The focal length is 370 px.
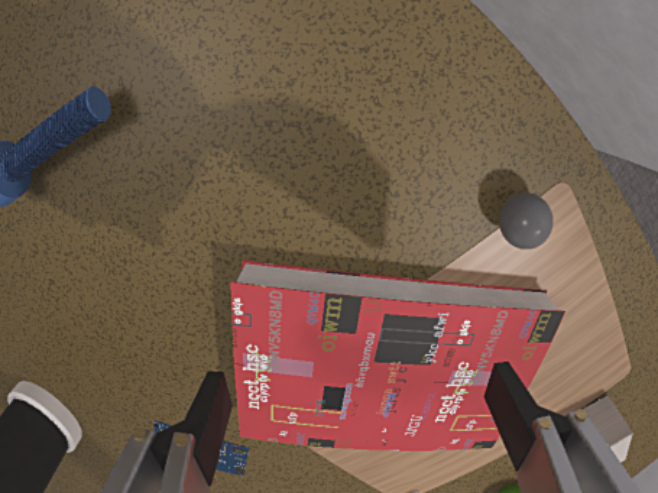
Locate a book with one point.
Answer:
[378,356]

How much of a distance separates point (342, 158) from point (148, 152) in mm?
104

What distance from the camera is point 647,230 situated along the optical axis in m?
0.955

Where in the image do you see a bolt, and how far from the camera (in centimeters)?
(36, 148), 15.0 centimeters

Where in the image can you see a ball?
(525, 220)

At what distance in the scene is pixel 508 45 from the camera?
0.493ft

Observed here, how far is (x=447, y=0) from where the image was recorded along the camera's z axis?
0.143m

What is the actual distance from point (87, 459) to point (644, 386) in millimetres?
601

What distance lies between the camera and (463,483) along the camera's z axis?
29.8 centimetres

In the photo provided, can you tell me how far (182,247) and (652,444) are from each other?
1.884 ft

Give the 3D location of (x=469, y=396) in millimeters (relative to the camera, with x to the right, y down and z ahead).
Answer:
(88, 95, 208)

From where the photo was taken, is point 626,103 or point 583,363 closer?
point 583,363

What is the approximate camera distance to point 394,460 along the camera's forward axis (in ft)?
0.906

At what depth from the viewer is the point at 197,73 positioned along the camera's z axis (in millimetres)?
162

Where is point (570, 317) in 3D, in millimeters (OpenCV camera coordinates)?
(165, 49, 213)

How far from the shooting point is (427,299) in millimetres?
186

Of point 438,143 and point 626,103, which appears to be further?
point 626,103

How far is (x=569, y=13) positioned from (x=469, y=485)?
0.735 metres

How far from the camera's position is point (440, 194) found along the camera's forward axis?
0.184m
